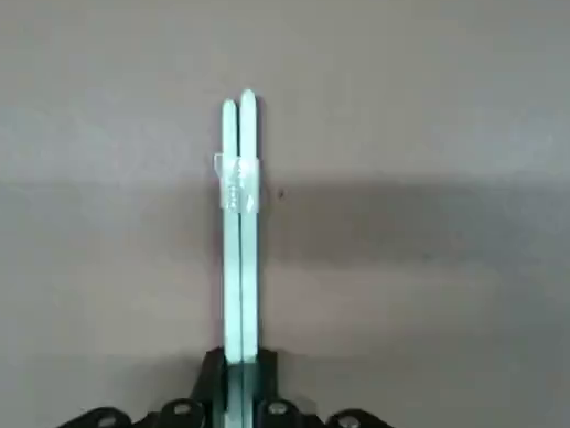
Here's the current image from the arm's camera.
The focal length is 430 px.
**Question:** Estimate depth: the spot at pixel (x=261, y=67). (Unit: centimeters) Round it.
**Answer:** I'd estimate 15 centimeters.

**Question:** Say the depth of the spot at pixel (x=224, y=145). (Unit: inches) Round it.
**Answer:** It's roughly 6 inches from the lens.

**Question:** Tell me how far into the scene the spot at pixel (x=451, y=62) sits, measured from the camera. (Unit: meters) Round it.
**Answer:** I'd estimate 0.15 meters.

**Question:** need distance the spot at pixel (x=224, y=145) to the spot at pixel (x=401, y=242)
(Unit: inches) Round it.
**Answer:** I get 3 inches.

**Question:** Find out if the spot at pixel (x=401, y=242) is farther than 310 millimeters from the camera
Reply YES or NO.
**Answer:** NO

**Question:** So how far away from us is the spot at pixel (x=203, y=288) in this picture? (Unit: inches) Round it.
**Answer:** The depth is 6 inches.

